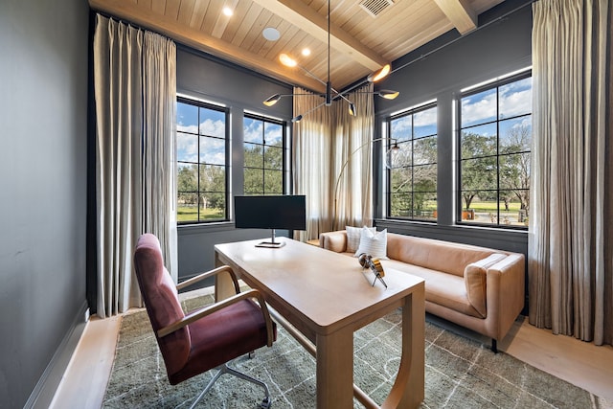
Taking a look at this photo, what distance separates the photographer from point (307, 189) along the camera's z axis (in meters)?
3.86

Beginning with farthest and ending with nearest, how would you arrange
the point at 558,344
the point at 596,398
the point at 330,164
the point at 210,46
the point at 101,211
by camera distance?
the point at 330,164 > the point at 210,46 > the point at 101,211 > the point at 558,344 > the point at 596,398

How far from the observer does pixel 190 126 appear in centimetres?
303

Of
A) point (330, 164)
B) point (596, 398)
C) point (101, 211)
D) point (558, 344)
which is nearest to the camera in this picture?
point (596, 398)

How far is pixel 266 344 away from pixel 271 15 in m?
3.10

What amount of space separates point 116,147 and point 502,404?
362 cm

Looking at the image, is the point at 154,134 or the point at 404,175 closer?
the point at 154,134

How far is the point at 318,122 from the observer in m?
3.99

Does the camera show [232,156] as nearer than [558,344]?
No

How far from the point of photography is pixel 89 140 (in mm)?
2275

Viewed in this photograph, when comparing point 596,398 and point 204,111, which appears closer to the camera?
point 596,398

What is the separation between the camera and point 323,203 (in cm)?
405

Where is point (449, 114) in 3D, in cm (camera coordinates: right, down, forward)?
(177, -111, 285)

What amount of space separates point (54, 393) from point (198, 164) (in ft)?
7.80

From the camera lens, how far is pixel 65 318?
1.68 metres

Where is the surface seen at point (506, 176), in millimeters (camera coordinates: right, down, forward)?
(2189, -304, 2525)

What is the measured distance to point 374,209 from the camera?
373 centimetres

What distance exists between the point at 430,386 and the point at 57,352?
237 centimetres

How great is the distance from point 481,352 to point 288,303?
5.52 ft

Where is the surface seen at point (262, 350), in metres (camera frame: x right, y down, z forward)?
(-0.34, 1.14, 1.80)

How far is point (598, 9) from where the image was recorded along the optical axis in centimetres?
183

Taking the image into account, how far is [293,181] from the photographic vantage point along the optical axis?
376 cm

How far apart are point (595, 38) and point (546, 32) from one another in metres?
0.34
